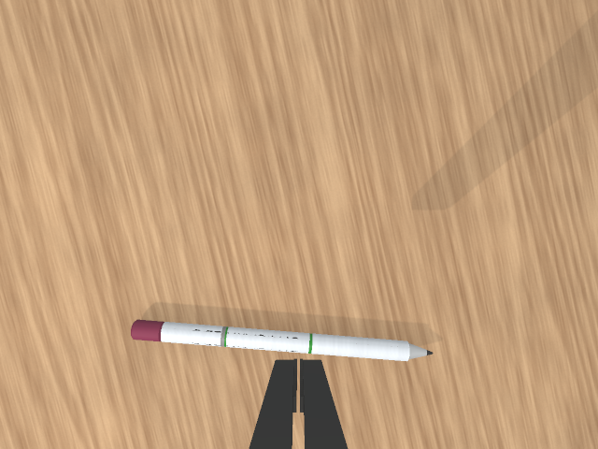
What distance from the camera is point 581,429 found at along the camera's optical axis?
0.648 feet

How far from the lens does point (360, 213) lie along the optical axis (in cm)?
19.1

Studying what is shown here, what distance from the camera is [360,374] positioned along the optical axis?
7.69 inches

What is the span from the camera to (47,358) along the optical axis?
194 mm

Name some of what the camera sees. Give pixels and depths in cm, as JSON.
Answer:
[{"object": "pen", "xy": [276, 340], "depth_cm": 18.5}]

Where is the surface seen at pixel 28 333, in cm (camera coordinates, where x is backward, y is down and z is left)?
(-19.3, 5.3, 13.3)

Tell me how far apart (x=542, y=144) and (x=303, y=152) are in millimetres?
115

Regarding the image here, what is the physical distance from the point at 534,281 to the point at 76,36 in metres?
0.250

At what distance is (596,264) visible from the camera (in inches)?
7.60

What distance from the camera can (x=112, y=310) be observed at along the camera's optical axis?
7.59 inches

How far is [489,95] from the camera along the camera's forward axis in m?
0.188

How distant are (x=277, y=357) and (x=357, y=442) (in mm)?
59

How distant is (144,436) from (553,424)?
0.672 ft

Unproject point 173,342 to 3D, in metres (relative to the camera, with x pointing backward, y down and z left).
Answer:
(-0.194, 0.058, 0.062)

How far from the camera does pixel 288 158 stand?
18.9cm
